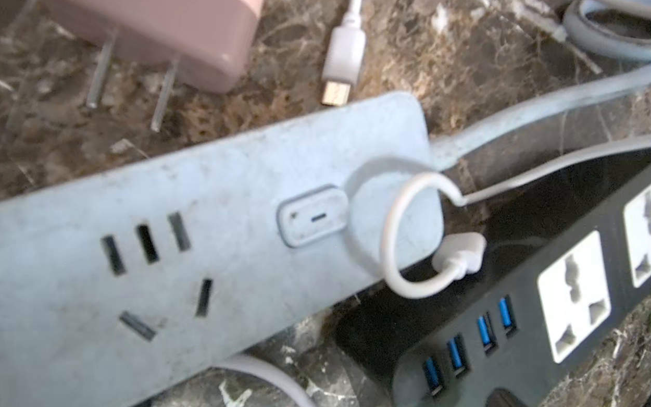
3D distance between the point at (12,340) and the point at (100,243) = 0.02 m
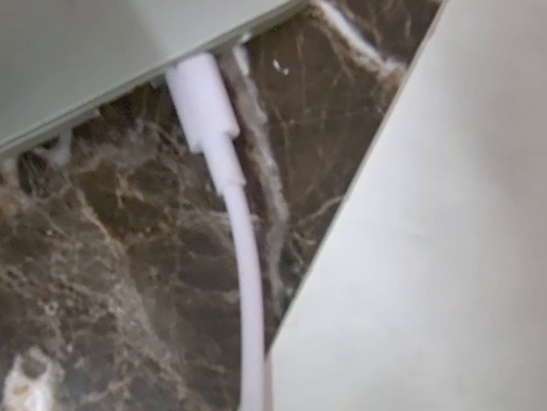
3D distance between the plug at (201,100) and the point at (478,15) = 0.06 m
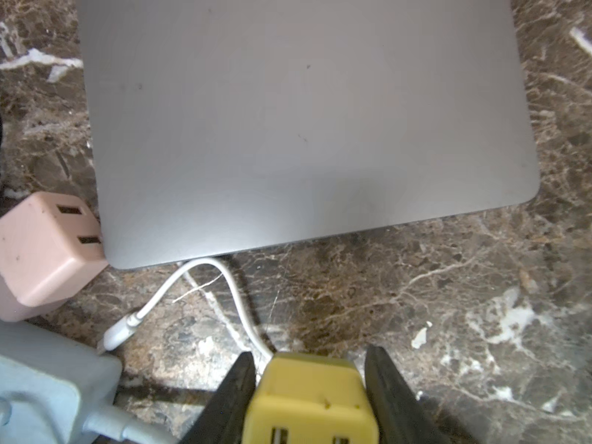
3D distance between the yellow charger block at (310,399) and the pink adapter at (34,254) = 0.14 m
